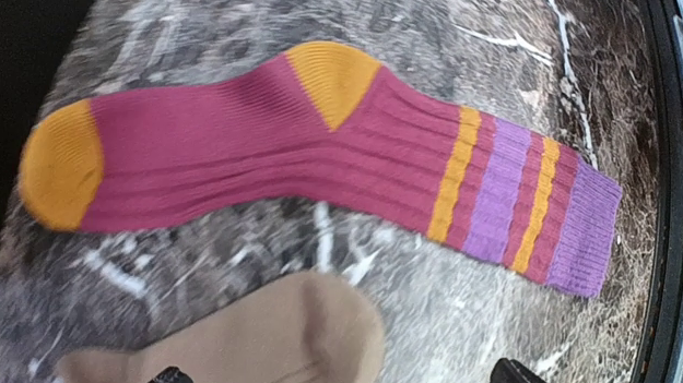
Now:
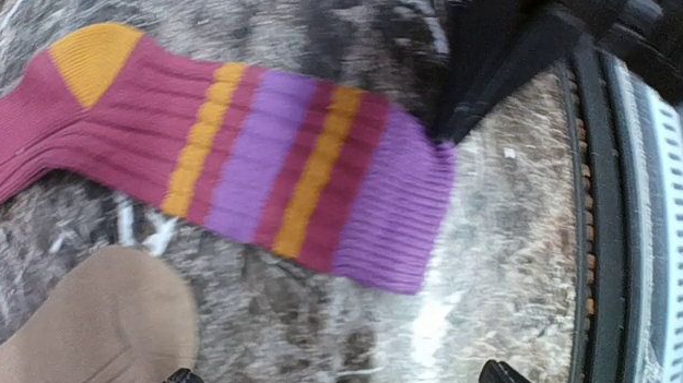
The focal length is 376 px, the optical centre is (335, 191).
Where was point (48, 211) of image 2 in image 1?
[231, 220]
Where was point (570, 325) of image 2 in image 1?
[628, 379]
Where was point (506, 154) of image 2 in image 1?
[617, 241]
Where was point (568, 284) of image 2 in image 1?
[634, 347]
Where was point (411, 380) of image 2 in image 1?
out of view
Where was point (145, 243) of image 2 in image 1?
[344, 272]
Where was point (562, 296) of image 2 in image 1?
[628, 355]
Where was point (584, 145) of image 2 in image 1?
[664, 239]
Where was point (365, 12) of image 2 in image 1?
[541, 98]
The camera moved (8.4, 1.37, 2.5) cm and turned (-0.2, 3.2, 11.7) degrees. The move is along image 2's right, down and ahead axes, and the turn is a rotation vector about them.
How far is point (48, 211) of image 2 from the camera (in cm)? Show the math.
Match in image 1: (231, 220)
Lens distortion: too large to triangulate
Depth by eye ≈ 14.4 cm
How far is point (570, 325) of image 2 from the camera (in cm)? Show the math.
Match in image 1: (628, 379)
Lens distortion: too large to triangulate
Depth by eye ≈ 16.0 cm
